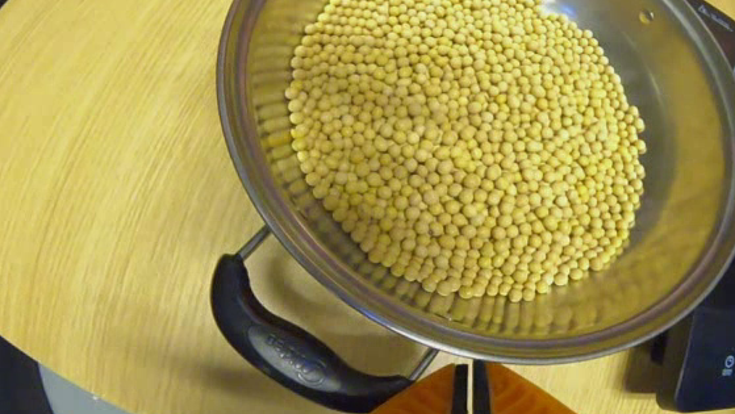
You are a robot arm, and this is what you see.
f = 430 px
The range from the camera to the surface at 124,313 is 18 centimetres.
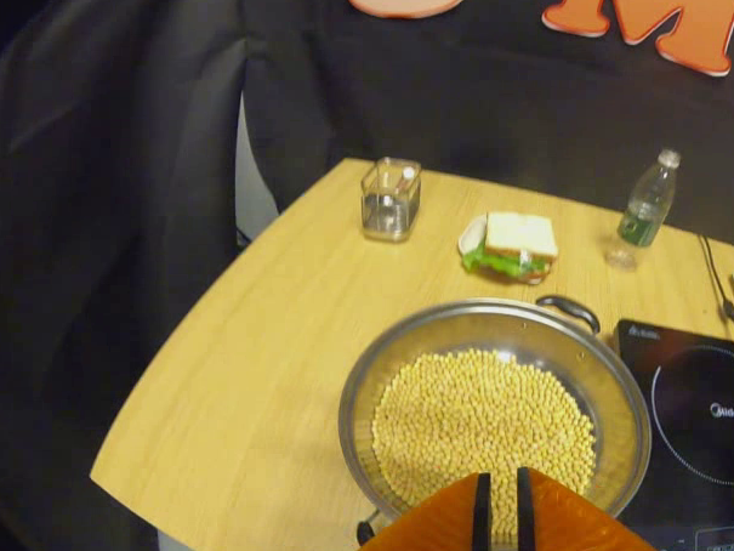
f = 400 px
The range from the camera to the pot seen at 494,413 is 32 centimetres.
